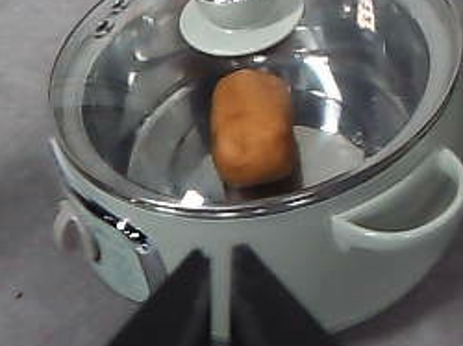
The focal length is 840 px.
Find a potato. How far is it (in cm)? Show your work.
Position in the image: (252, 147)
Edges: (209, 132), (292, 123)
Apparent size = √((292 − 209)² + (132 − 123)²) = 83 px
Physical size ≈ 5.0 cm
Distance = focal length × physical size ÷ apparent size = 840 × 5.0 ÷ 83 = 50.6 cm
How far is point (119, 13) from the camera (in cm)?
54.4
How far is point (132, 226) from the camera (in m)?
0.43
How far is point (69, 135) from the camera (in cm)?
47.3
